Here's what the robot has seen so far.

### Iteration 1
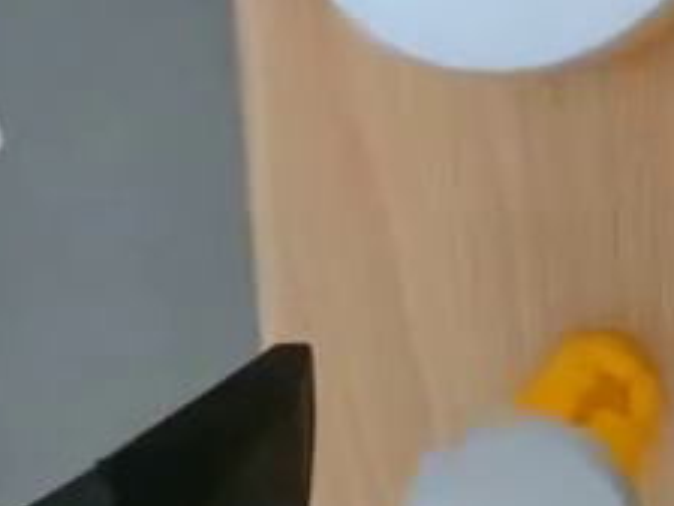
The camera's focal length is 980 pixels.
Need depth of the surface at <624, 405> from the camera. I'd say 14.2 cm.
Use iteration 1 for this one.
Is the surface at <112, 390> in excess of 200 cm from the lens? No.
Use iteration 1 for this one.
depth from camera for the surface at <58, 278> 138.6 cm, roughly.

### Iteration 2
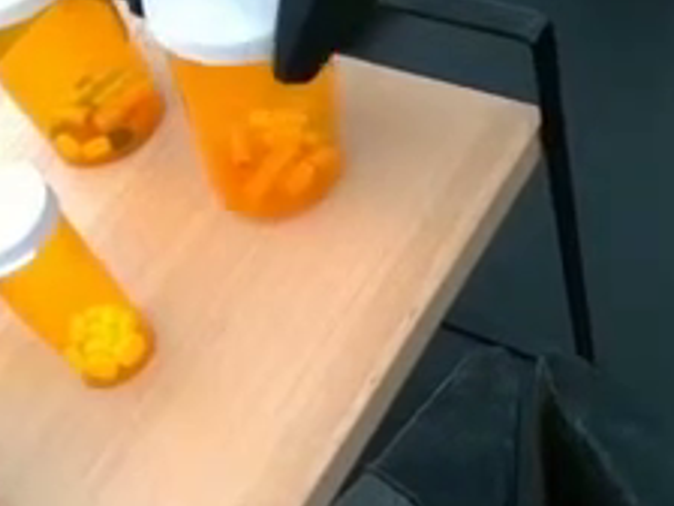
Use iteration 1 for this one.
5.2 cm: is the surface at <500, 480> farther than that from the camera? Yes.
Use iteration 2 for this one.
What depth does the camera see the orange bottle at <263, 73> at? 23.6 cm or so.
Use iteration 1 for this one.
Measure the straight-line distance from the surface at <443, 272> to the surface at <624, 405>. Somewhere around 3.7 cm.
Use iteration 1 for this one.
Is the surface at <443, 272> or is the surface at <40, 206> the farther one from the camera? Probably the surface at <40, 206>.
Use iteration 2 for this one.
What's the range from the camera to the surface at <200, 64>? Close to 23.6 cm.
